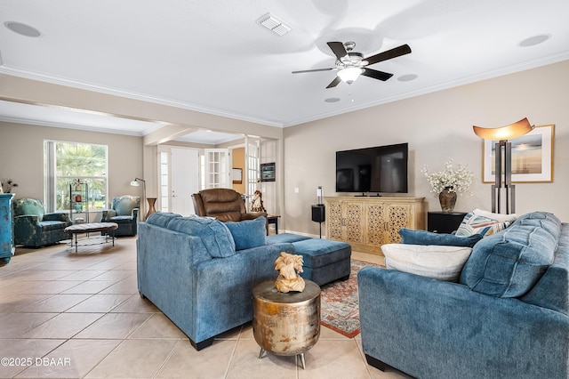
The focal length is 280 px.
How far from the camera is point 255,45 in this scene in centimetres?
299

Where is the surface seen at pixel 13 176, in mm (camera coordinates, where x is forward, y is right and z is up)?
(5789, -5608, 267)

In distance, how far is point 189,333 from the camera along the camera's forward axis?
77.4 inches

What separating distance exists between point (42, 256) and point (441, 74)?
677 cm

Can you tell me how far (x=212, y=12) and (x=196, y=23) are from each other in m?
0.24

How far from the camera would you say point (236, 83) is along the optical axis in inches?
160

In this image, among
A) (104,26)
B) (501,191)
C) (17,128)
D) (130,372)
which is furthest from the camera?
(17,128)

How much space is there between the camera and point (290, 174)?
6.54 meters

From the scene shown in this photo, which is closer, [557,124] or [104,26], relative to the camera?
[104,26]

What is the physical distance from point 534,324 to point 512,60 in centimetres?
357

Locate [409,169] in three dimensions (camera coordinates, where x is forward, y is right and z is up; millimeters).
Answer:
(4586, 2050, 328)

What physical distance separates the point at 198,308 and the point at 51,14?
277 centimetres

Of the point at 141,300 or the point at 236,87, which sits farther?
the point at 236,87

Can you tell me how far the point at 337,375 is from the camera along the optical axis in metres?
1.69

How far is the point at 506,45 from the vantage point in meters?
3.04

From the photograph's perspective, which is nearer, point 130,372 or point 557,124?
point 130,372

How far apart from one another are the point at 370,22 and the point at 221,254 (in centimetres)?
244

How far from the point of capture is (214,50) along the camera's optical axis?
308 centimetres

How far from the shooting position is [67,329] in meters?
2.26

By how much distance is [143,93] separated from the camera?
14.4 ft

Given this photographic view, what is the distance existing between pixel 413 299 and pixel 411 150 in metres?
3.59

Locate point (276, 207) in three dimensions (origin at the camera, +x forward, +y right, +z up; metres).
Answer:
(6.76, -0.20, -0.44)

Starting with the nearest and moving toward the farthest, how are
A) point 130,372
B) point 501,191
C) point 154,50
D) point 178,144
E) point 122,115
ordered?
point 130,372
point 154,50
point 501,191
point 122,115
point 178,144
